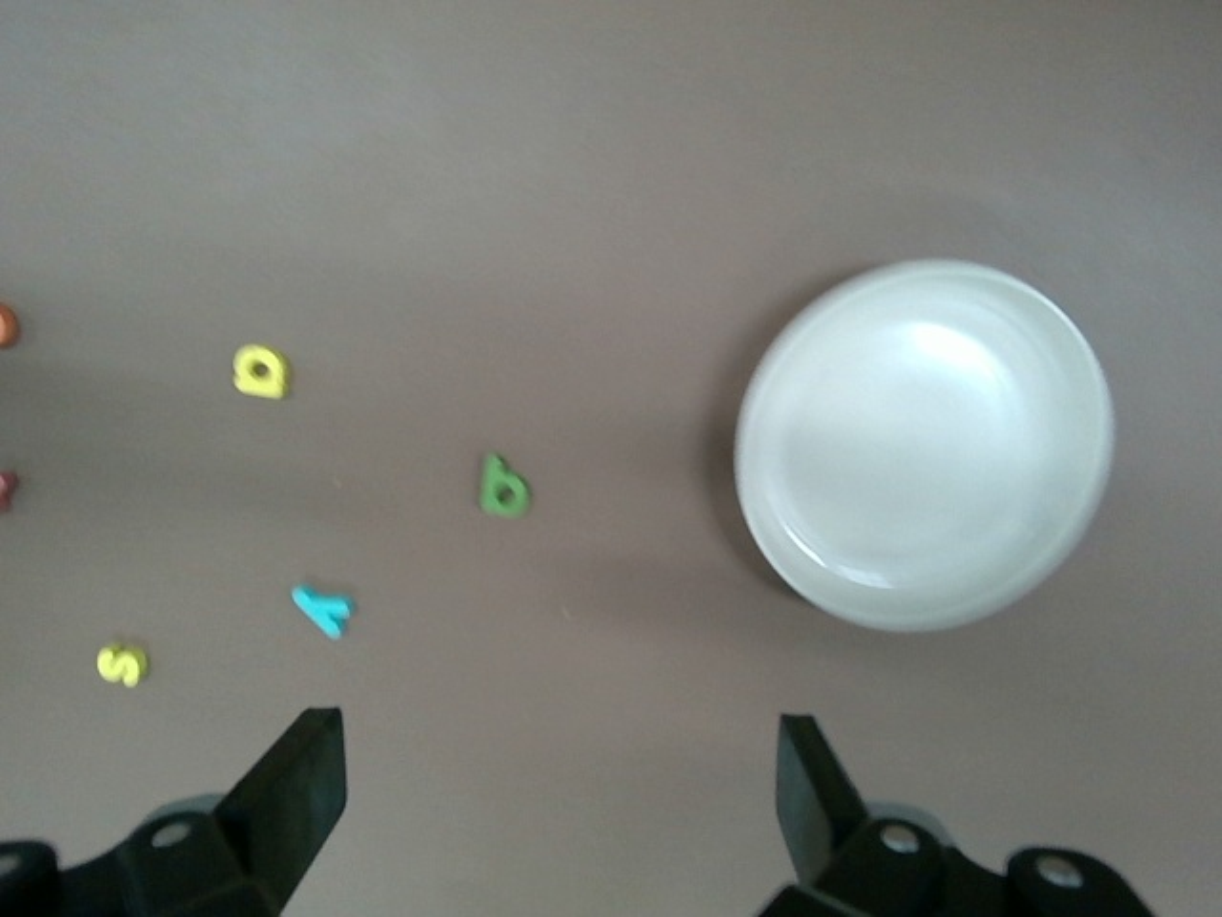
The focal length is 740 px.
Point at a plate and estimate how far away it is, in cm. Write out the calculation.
Position in the image: (923, 447)
Opposite edges: (787, 581), (1058, 310)
Apparent span = sqrt((1058 - 787)^2 + (581 - 310)^2) = 383 px
True span: about 19.8 cm
Depth = focal length * true span / apparent span = 740 * 19.8 / 383 = 38.3 cm
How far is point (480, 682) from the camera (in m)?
0.45
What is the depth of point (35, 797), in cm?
46.4
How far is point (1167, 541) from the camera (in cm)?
42.6
